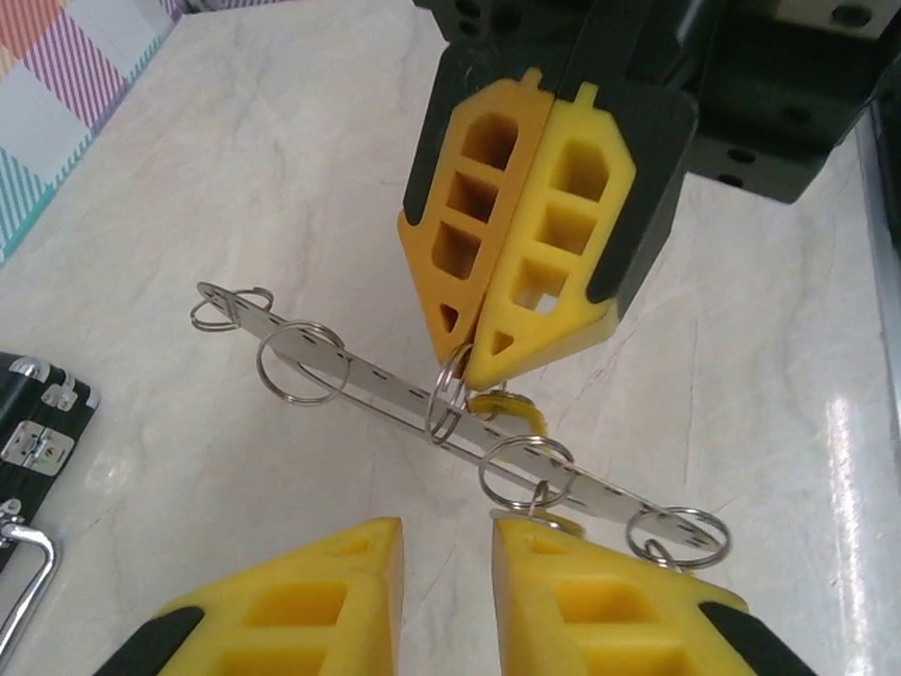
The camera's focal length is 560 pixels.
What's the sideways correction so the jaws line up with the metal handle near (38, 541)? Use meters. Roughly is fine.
left by 0.25
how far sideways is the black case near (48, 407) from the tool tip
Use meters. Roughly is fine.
left by 0.26
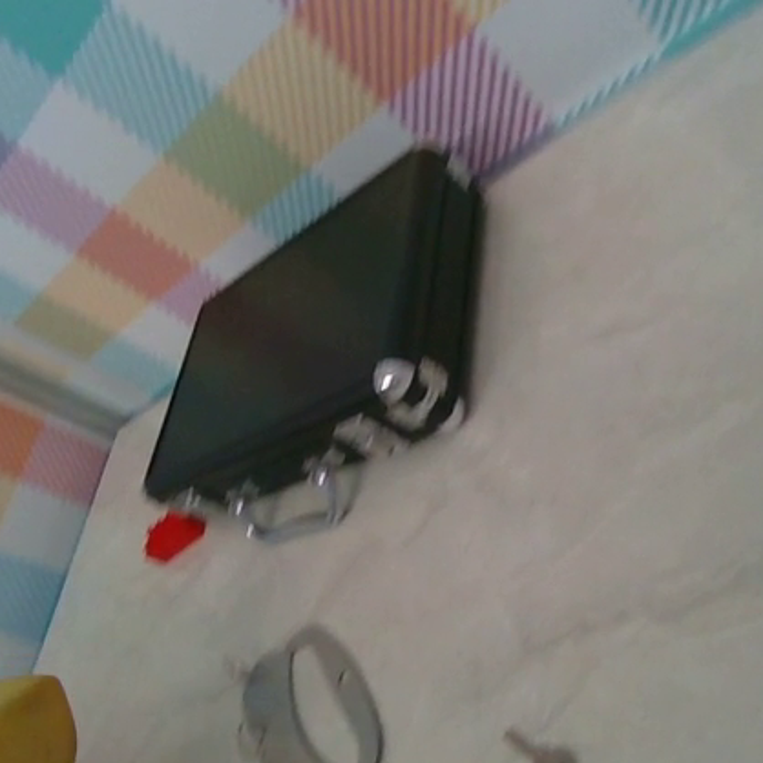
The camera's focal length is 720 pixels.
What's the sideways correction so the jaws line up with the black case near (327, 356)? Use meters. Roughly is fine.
left by 0.06
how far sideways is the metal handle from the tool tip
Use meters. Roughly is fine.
left by 0.08
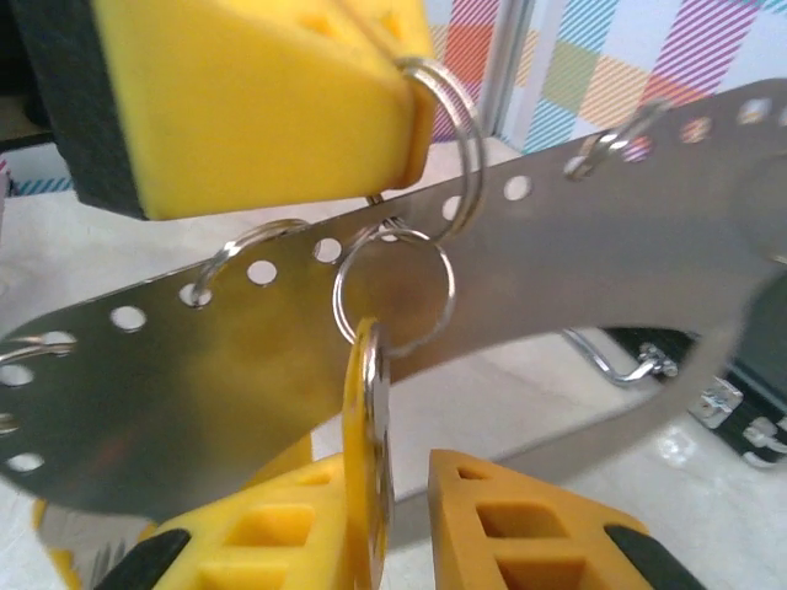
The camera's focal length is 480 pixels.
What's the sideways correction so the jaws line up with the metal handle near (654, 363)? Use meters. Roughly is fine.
right by 0.22
